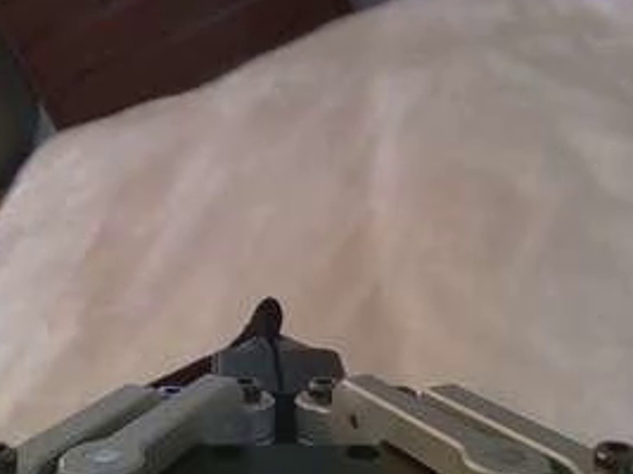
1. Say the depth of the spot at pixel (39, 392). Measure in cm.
88.2cm.
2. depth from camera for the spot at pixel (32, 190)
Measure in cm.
154.3cm.
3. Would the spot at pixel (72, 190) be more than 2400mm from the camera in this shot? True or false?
False.
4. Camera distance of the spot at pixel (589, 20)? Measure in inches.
43.9in.
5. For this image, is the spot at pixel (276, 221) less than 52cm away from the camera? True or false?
False.
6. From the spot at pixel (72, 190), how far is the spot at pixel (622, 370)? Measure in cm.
99.0cm.
